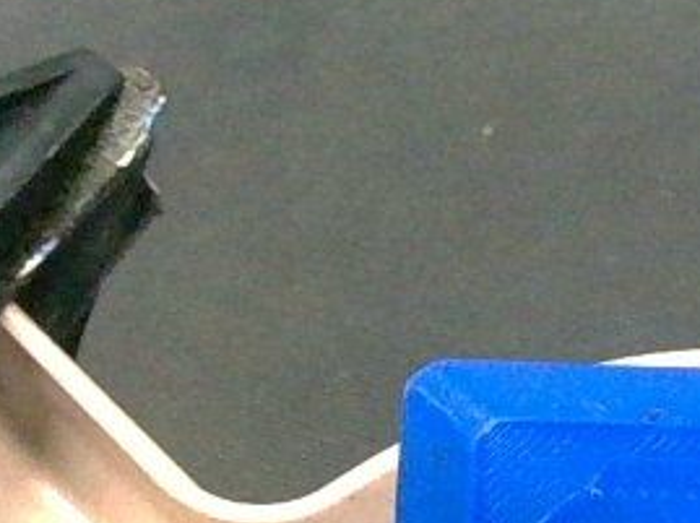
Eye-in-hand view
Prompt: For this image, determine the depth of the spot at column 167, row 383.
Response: roughly 393 millimeters

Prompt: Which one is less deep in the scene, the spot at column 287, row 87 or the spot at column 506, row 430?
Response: the spot at column 506, row 430

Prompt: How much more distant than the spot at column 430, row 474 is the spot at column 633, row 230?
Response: roughly 320 millimeters

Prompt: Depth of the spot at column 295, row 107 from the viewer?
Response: roughly 482 millimeters

